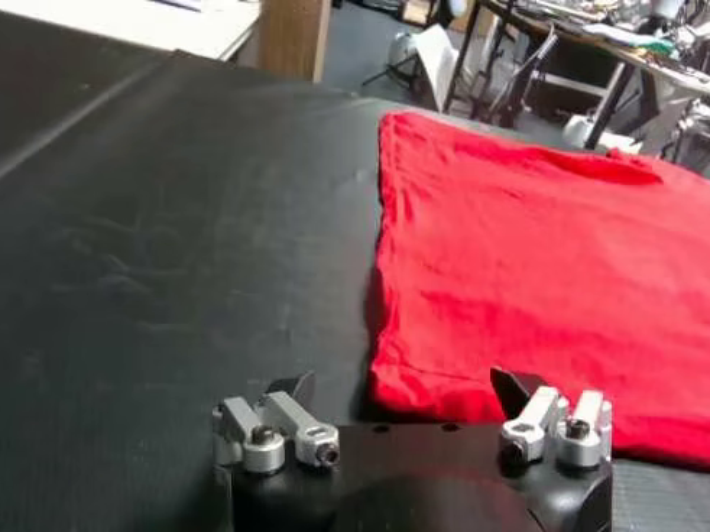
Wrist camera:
<question>How far is the spot at pixel x=441, y=64 from me, looking through this camera, in metres? Reply in plain English.</question>
<answer>It's 3.196 metres away.</answer>
<question>For the spot at pixel x=547, y=71 and the spot at pixel x=100, y=247, which is farther from the camera? Reply in plain English.</question>
<answer>The spot at pixel x=547, y=71, it's more distant.</answer>
<question>Determine whether the spot at pixel x=35, y=103 is positioned at a distance of less than 0.6 metres from the camera.</question>
<answer>Yep</answer>
<question>For this image, determine the depth of the spot at pixel x=77, y=372. (in metres) Reply in plain English.</question>
<answer>Estimated at 0.219 metres.</answer>
